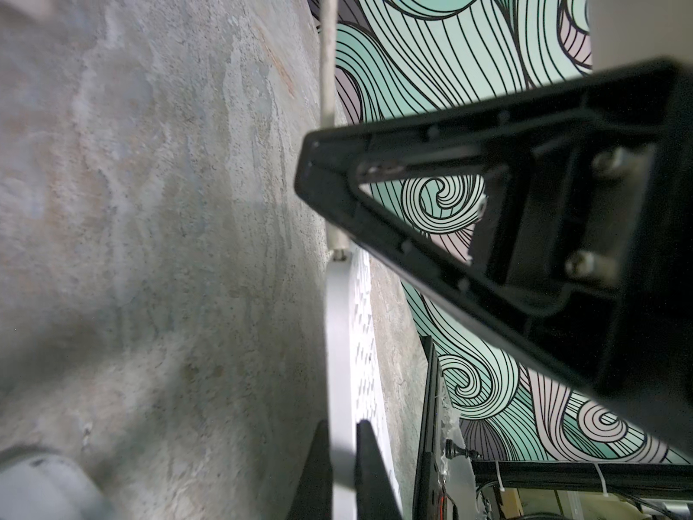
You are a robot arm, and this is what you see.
nearer item, the spot at pixel (106, 190) vs the spot at pixel (603, 468): The spot at pixel (106, 190)
nearest pick (the spot at pixel (50, 152), the spot at pixel (6, 503)): The spot at pixel (6, 503)
camera-to-spot at pixel (202, 339) distance: 12.9 centimetres
distance between the spot at pixel (202, 339) and the spot at pixel (106, 190): 6.7 centimetres
front-most of the spot at pixel (158, 39), the spot at pixel (369, 232): The spot at pixel (369, 232)
